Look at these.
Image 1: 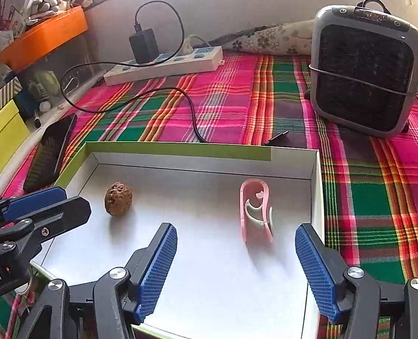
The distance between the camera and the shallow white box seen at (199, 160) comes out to 20.2 centimetres.
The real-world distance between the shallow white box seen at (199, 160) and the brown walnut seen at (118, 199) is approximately 7.9 centimetres.
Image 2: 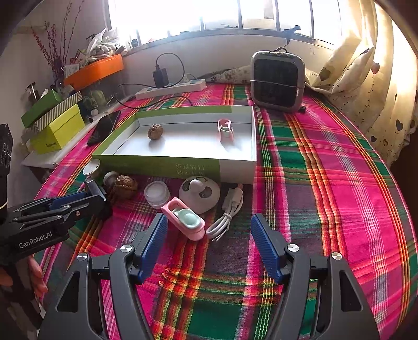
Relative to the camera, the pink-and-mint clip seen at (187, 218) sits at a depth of 13.1 centimetres.
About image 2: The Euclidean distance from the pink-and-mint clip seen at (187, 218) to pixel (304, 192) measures 13.3 centimetres.
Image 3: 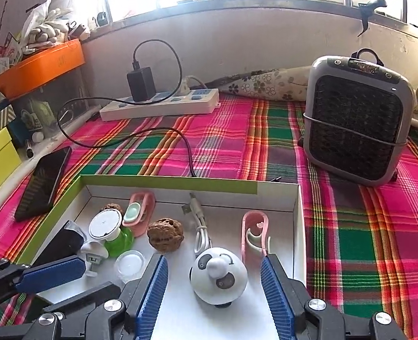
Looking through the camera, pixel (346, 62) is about 18.3 centimetres away.
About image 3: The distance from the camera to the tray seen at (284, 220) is 20.2 centimetres.
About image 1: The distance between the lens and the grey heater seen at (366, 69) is 15.9 centimetres.
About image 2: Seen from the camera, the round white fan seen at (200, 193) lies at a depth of 15.6 centimetres.
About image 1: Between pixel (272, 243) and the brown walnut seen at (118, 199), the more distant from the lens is the brown walnut seen at (118, 199).
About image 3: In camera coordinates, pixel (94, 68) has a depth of 55.1 centimetres.
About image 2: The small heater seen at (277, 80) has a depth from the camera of 26.0 centimetres.
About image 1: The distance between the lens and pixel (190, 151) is 19.8 centimetres.
